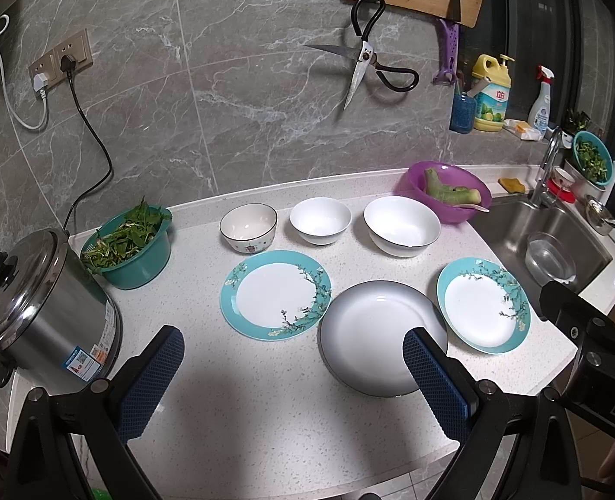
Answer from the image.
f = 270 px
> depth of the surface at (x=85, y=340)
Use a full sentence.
From the lens, the surface at (x=85, y=340) is about 262 millimeters away.
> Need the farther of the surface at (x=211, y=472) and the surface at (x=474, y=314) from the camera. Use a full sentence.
Of the surface at (x=211, y=472) and the surface at (x=474, y=314), the more remote from the camera is the surface at (x=474, y=314).
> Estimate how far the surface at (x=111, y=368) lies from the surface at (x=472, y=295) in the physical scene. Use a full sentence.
In the real scene, the surface at (x=472, y=295) and the surface at (x=111, y=368) are separated by 642 millimeters, point to point.
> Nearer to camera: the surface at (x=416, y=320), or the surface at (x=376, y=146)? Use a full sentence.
Out of the surface at (x=416, y=320) and the surface at (x=376, y=146), closest to the camera is the surface at (x=416, y=320).
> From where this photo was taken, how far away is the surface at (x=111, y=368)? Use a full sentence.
Relative to the camera, the surface at (x=111, y=368) sits at a depth of 324 millimeters.
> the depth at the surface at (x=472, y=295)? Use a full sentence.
In camera coordinates, the surface at (x=472, y=295) has a depth of 415 millimeters.
